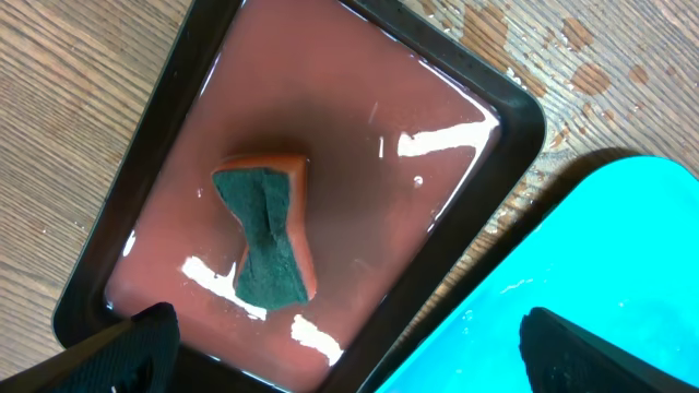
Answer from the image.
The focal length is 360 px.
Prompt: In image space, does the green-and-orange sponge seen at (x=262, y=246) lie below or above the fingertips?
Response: Above

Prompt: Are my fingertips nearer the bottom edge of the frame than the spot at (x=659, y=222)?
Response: Yes

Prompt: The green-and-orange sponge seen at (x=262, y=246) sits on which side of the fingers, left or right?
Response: Left

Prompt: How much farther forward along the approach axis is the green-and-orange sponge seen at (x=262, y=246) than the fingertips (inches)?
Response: Roughly 2.7 in

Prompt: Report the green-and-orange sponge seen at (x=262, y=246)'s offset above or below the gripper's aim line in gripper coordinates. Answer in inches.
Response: 0.9 in down

